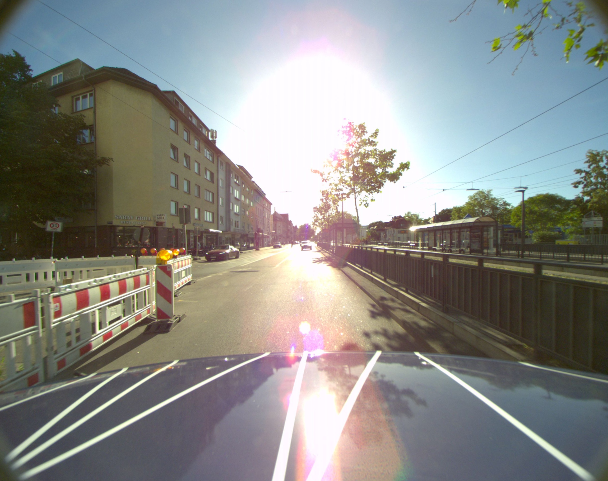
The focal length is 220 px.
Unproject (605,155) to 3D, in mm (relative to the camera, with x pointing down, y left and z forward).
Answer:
(-12397, -44300, 31306)

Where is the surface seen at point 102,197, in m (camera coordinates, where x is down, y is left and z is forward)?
(-3.38, 15.89, 17.26)

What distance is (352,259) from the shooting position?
11.1 meters

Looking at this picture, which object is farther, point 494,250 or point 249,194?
point 249,194

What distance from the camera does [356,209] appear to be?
1163 cm

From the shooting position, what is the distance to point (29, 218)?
14553 millimetres

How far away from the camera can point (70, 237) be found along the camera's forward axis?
62.3ft

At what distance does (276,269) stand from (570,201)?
166 ft

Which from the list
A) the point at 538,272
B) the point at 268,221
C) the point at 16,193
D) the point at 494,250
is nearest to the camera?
the point at 538,272

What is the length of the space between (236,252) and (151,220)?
7.49 m

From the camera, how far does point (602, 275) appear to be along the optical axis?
8388 millimetres

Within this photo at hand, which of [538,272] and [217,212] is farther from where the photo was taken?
[217,212]

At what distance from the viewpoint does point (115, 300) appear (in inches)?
145

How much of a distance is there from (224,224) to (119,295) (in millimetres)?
30950

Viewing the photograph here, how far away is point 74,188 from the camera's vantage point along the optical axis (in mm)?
15161

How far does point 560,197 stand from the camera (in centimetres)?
3694

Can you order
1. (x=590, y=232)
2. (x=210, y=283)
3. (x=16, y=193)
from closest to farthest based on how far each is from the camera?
(x=210, y=283), (x=16, y=193), (x=590, y=232)

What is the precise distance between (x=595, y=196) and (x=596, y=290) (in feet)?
132

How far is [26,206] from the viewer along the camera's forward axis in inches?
530

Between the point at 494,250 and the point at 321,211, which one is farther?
the point at 321,211

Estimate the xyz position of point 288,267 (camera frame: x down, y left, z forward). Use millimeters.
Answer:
(1721, 940, 13675)

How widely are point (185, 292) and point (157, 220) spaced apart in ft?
45.4

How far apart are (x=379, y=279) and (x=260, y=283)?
4.72 m
